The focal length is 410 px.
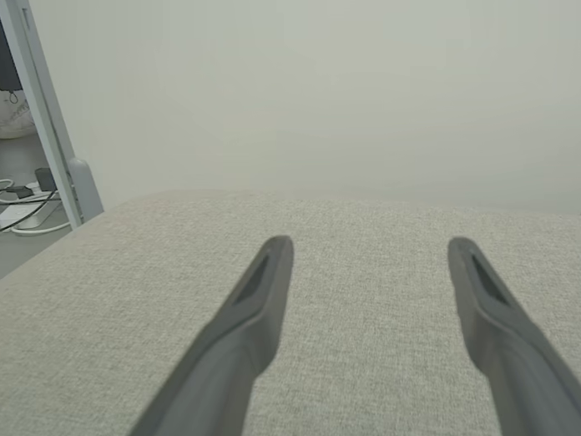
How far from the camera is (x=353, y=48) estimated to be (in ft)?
2.045

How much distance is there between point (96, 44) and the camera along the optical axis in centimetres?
78.5

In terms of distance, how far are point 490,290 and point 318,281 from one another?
0.701ft

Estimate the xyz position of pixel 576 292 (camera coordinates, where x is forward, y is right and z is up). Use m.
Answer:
(0.243, 0.192, -0.051)

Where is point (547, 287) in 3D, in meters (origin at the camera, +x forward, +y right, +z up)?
(0.252, 0.176, -0.049)

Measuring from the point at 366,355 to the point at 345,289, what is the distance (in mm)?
61

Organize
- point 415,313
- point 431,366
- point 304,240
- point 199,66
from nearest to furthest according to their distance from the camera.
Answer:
1. point 431,366
2. point 415,313
3. point 304,240
4. point 199,66

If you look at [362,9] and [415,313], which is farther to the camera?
[362,9]

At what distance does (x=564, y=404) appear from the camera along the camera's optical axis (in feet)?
0.180

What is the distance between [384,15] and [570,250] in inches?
17.59

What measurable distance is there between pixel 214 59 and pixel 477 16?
423 mm

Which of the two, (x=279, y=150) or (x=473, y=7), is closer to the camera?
(x=473, y=7)

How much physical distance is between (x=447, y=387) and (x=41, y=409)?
0.676 feet

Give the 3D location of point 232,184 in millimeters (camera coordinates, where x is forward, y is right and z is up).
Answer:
(832, -107, 66)

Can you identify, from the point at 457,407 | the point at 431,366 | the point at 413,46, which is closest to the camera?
the point at 457,407

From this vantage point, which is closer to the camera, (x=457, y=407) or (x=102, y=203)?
(x=457, y=407)

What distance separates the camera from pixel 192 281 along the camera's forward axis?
31.2cm

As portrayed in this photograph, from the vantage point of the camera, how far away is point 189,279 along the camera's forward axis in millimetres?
315

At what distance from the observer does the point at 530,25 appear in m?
0.515

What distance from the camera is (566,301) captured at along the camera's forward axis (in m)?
0.236

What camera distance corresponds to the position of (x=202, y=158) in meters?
0.826

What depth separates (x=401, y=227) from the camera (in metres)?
0.352

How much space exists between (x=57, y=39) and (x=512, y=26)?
30.33 inches
